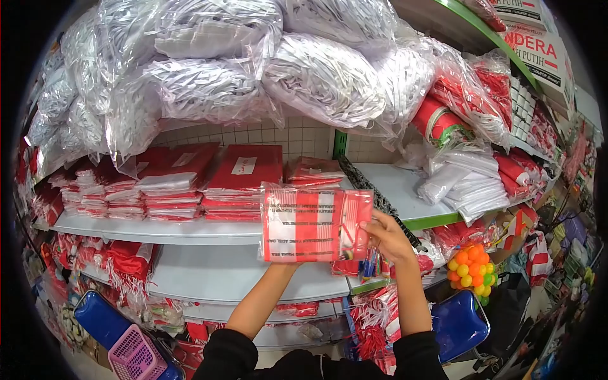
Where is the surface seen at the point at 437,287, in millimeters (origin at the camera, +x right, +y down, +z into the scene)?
(948, 726, 1118)

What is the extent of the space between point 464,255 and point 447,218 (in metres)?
0.33

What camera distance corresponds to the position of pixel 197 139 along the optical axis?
627mm

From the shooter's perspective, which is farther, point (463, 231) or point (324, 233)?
point (463, 231)

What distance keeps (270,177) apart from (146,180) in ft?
1.11

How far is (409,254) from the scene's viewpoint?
317mm

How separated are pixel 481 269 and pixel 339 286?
670 mm

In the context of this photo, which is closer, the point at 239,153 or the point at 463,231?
the point at 239,153

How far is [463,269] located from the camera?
0.64 metres

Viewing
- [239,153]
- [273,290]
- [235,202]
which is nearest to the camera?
[273,290]

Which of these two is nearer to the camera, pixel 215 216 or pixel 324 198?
pixel 324 198

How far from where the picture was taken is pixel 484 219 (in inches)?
29.56

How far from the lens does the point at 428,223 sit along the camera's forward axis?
535mm

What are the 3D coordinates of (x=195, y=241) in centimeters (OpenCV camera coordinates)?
(-29.5, 12.6, 42.0)

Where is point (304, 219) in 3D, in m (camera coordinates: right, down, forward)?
(-0.013, 0.050, 0.349)

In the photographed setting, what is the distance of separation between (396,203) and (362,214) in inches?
9.87

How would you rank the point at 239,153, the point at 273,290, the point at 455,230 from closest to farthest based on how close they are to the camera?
the point at 273,290 → the point at 239,153 → the point at 455,230

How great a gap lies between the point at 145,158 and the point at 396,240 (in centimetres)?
80.8

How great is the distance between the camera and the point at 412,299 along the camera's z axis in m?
0.31

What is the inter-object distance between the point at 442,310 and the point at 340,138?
1.07 m

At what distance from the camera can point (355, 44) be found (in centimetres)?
17.4

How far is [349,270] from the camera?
69.0cm

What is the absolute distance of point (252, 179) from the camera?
452 millimetres
